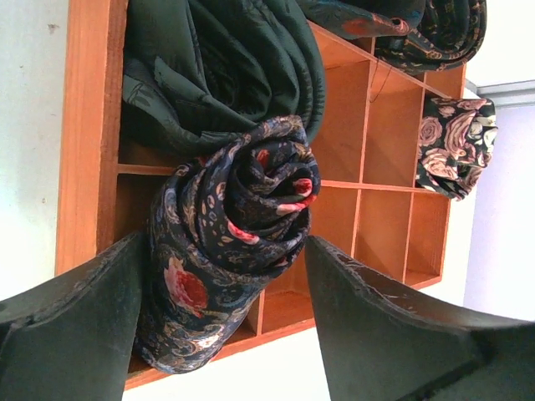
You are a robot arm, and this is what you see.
How far apart are the fingertips and the wooden organiser tray at 89,125? Give it in centimeters.
6.9
Left or right: which way must the jaws travel to line up with the rose-printed roll at 456,142?
right
How far must you still advance to be level with the rose-printed roll at 456,142? Give it in centimeters.
12.9
